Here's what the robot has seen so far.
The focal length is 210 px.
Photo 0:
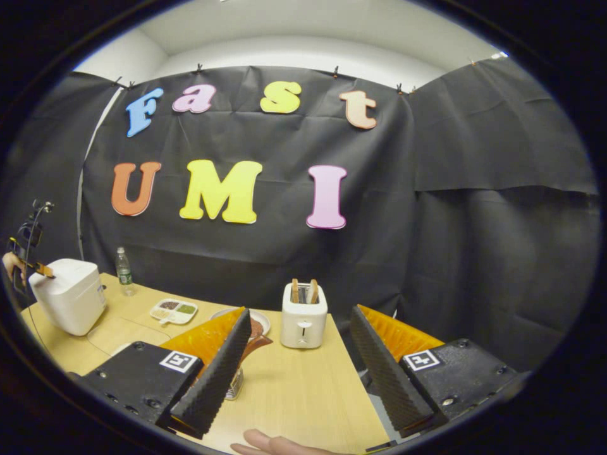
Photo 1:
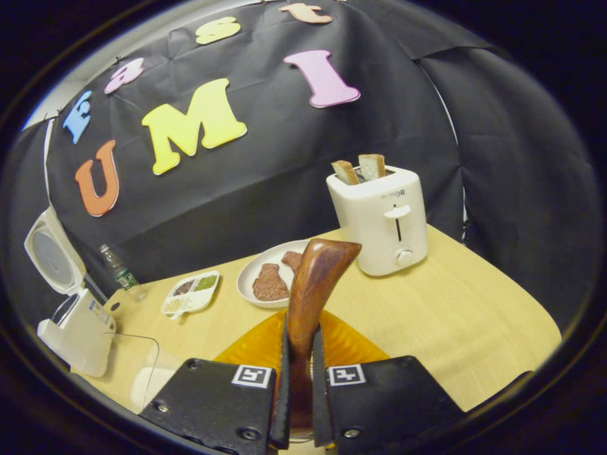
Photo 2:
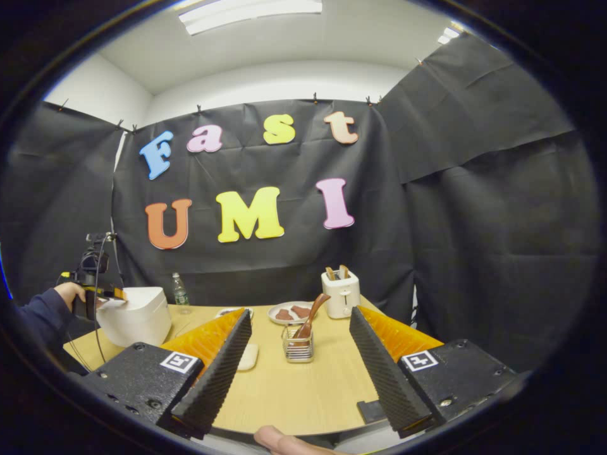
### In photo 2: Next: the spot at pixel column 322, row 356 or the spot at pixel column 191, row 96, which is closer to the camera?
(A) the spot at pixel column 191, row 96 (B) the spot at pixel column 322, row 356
B

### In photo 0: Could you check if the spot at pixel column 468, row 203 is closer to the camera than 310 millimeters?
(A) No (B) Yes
A

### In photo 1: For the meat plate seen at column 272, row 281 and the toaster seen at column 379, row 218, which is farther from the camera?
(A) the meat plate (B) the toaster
A

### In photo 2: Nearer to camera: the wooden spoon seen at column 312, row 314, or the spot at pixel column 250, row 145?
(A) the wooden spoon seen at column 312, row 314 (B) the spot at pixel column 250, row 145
A

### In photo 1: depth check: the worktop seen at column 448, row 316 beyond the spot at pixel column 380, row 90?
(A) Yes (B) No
B

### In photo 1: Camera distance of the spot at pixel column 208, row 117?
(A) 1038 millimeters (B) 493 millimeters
B

